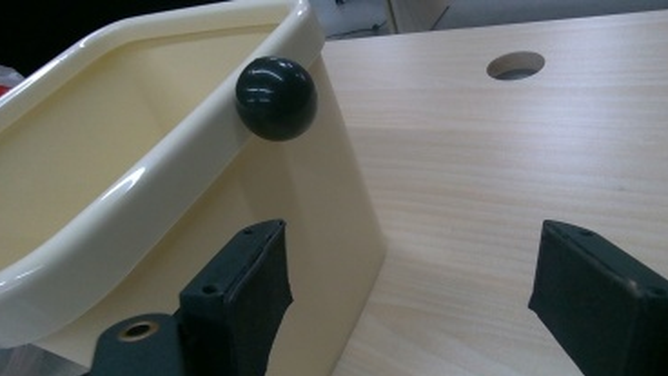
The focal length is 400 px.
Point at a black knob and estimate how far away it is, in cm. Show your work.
Position in the image: (275, 91)
Opposite edges: (275, 59), (275, 140)
Apparent size = 140 - 59 = 81 px
True size ≈ 2.4 cm
Depth = focal length × true size / apparent size = 400 × 2.4 / 81 = 11.9 cm
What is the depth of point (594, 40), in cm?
34.6
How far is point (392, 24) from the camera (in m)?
1.696
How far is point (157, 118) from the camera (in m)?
0.244
